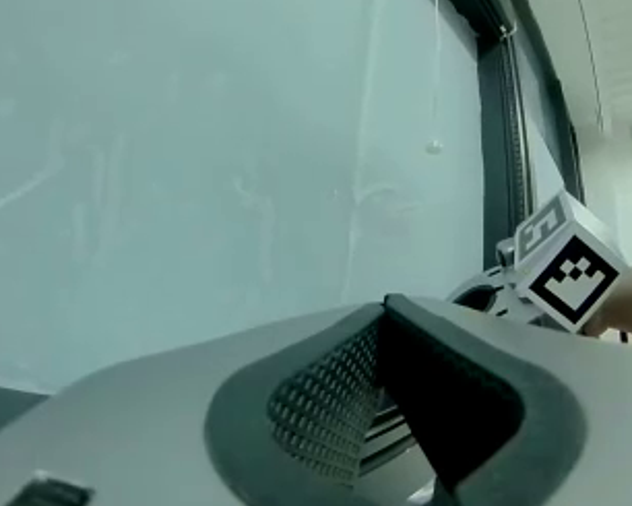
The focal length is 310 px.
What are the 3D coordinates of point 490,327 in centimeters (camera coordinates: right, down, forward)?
(5.1, 2.5, 8.8)

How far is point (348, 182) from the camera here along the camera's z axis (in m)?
0.323

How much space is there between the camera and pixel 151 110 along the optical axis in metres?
0.194

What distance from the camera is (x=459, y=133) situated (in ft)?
1.659

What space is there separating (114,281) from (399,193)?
1.037 ft

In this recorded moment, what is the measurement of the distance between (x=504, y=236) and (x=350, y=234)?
393 millimetres

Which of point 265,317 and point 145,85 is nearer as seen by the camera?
point 145,85

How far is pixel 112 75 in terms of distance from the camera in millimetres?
173

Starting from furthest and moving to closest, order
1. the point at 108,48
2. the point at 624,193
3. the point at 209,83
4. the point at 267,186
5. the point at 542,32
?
1. the point at 624,193
2. the point at 542,32
3. the point at 267,186
4. the point at 209,83
5. the point at 108,48

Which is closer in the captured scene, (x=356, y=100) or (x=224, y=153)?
(x=224, y=153)

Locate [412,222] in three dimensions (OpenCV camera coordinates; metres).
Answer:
(0.127, -0.038, 0.405)

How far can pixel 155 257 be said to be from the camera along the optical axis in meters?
0.208

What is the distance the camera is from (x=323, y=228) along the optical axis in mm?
303

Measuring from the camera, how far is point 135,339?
0.662 ft

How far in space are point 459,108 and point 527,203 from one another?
23.8 cm

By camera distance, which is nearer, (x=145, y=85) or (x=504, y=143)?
(x=145, y=85)

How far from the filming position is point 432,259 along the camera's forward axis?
44.0cm

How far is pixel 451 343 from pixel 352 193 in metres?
0.261

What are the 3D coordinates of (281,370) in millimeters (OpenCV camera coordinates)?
(-9, 29, 79)

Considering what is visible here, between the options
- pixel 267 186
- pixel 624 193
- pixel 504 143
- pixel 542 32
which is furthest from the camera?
pixel 624 193

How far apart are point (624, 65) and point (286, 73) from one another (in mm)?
2947

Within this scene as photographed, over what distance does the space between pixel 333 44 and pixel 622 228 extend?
3.200 m

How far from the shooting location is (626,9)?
3.191ft
